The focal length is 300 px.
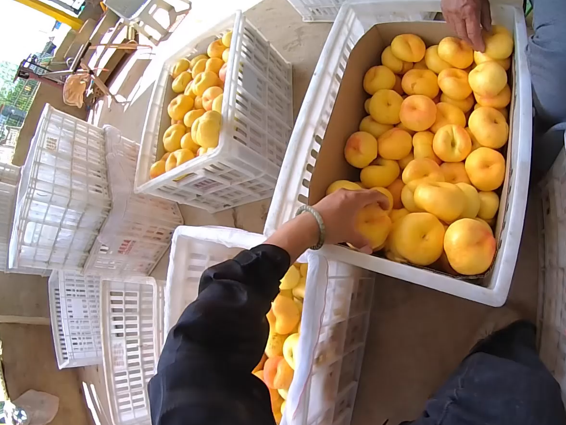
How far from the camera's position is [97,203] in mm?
789

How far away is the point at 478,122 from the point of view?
1.343 feet

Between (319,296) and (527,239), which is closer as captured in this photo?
(319,296)

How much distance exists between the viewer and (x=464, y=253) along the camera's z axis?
1.048 ft

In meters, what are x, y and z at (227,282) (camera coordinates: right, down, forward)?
(-0.060, 0.072, 0.302)

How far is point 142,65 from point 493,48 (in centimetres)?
211.2

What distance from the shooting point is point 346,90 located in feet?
1.751

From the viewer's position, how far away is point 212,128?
1.923ft

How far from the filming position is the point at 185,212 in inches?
40.98

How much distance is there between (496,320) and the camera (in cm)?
43.6

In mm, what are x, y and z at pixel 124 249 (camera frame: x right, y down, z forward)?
(-577, 112, 948)

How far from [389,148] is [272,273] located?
1.112 feet

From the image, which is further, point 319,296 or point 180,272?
point 180,272

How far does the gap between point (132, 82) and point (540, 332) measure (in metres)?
2.378

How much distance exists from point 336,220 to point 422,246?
0.409 ft

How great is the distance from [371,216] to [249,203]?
0.544m

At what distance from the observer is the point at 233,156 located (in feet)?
2.021

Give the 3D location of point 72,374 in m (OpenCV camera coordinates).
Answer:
(-1.731, 1.138, 1.609)

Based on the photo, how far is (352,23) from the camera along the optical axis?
0.506 metres

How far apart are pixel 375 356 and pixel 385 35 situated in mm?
716
